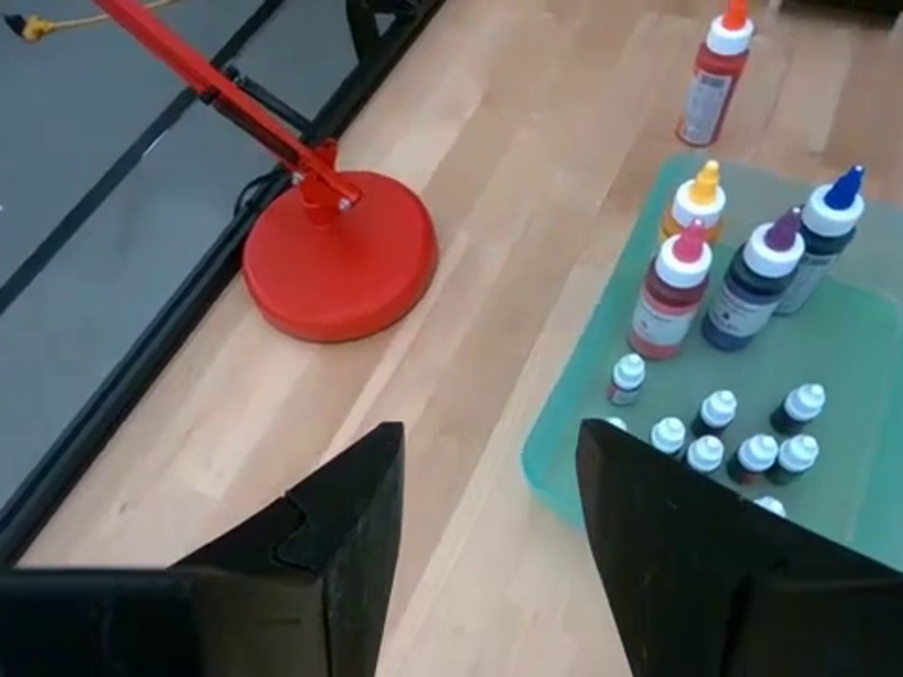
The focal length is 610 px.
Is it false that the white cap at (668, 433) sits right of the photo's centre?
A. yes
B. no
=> B. no
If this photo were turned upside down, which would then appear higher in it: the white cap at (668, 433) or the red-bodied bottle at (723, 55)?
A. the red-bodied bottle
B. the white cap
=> B. the white cap
